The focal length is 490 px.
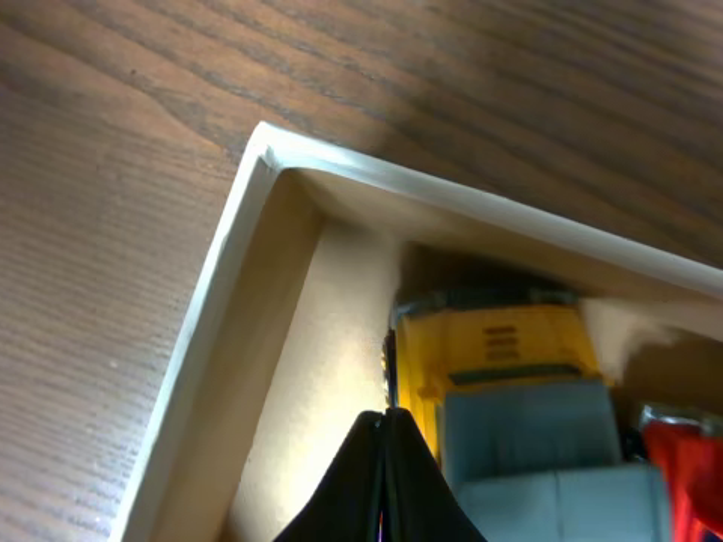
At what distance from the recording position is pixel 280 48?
0.590 ft

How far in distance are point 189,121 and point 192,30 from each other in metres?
0.03

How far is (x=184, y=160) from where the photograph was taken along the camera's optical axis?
18.0 cm

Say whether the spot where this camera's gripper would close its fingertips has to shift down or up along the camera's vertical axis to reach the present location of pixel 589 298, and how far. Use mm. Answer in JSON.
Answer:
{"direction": "up", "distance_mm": 24}

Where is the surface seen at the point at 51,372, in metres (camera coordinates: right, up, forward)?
(-0.112, -0.037, 0.181)

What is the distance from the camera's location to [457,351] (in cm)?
13.0

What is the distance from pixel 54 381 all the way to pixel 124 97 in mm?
107

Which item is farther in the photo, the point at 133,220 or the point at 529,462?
the point at 133,220

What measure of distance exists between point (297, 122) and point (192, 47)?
48 millimetres

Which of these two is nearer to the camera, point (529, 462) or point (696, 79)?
point (529, 462)

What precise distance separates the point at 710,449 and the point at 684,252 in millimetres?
75

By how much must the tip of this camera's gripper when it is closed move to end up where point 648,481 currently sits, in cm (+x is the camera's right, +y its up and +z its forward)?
(6.0, -1.2, 1.0)

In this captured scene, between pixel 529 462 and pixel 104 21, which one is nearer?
pixel 529 462

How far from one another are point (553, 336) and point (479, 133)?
0.273 ft

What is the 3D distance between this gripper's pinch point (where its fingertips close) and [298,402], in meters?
0.09

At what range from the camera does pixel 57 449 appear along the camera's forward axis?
0.594 feet

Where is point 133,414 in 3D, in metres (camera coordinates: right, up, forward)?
(-0.083, -0.052, 0.180)

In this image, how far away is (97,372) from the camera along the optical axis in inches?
7.12

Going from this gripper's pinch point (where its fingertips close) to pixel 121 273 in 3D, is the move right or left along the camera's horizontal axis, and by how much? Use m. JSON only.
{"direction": "left", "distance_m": 0.091}

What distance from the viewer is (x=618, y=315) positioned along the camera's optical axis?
0.17 meters

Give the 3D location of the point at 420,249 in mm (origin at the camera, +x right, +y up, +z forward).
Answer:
(22, 8, 176)

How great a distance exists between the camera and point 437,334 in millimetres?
135

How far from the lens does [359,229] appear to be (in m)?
0.18

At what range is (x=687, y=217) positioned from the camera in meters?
0.18

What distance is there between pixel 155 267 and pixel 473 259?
11.5cm
